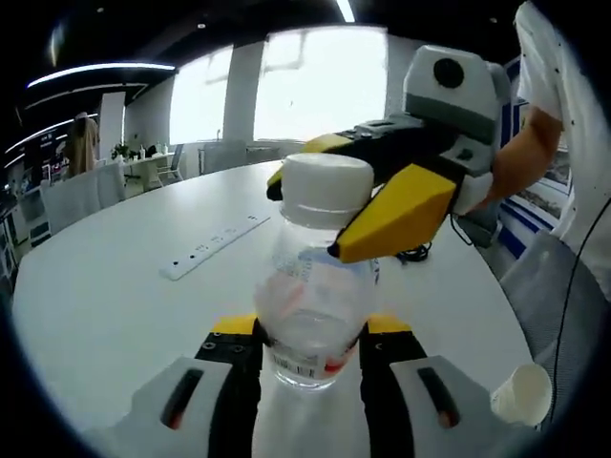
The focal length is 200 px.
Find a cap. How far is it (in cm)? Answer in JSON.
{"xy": [327, 188], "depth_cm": 5.9}
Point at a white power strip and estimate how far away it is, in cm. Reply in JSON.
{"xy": [183, 264], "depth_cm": 28.0}
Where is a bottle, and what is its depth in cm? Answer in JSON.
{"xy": [312, 298], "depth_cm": 7.3}
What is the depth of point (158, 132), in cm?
322.8
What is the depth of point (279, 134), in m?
2.535
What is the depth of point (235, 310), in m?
0.219
